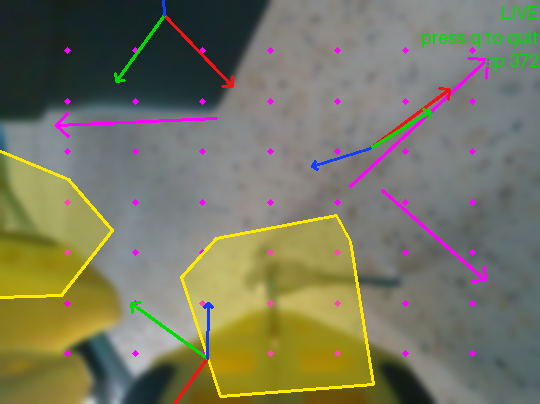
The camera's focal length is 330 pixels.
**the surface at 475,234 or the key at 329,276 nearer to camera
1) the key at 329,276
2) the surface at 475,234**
2

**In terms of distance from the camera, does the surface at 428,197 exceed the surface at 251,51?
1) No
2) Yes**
1

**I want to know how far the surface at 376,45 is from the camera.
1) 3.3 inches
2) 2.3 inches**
1

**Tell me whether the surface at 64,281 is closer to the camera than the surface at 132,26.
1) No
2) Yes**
1

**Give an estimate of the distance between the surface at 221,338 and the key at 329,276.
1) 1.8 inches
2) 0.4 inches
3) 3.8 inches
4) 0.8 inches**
1

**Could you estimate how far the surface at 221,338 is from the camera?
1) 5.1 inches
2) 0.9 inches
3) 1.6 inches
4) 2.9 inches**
4

